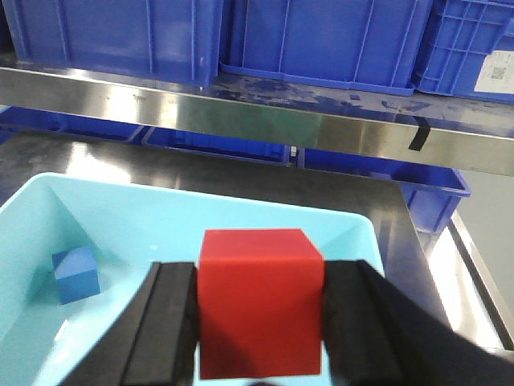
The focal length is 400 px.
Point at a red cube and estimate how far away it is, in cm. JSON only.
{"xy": [259, 297], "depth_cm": 10.1}
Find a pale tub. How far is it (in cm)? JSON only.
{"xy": [169, 213], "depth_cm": 38.1}
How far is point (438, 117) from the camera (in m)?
0.598
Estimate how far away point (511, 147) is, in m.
0.554
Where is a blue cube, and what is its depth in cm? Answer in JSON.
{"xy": [77, 274], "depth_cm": 35.9}
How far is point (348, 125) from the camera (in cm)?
55.6
